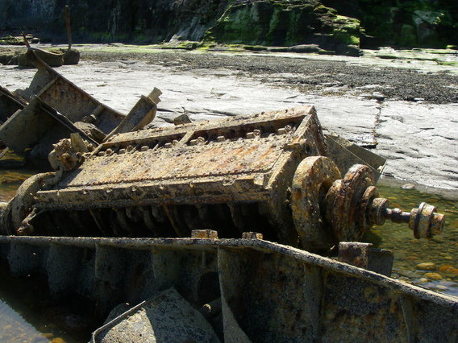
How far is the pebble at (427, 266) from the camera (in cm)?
485.0
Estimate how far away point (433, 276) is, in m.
4.664
